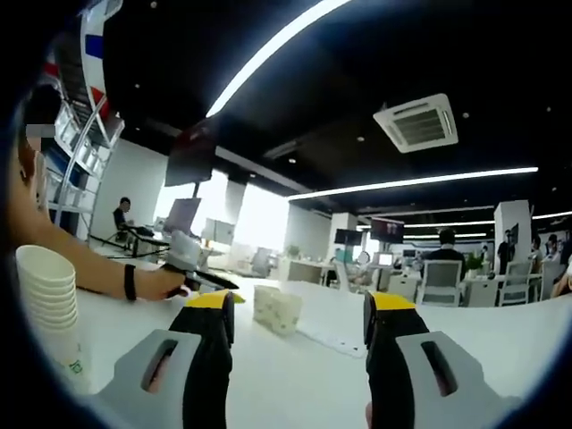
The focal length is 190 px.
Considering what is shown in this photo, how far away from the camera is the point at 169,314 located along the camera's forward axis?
0.279m

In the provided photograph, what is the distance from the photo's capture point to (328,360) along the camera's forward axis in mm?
217

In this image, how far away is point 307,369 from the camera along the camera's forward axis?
0.189 meters

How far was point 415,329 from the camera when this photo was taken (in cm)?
6.0

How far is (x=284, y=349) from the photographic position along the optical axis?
0.242 metres

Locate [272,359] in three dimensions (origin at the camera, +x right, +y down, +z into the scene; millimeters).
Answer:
(-36, 222, 208)

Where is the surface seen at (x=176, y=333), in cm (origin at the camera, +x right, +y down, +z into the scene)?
(-5.5, 5.7, 5.8)

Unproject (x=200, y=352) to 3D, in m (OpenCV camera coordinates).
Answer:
(-0.040, 0.061, 0.054)

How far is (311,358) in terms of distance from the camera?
219mm

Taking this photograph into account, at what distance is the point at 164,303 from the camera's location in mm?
318

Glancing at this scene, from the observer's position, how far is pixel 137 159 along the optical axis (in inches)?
111.89

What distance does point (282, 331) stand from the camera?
0.308 metres
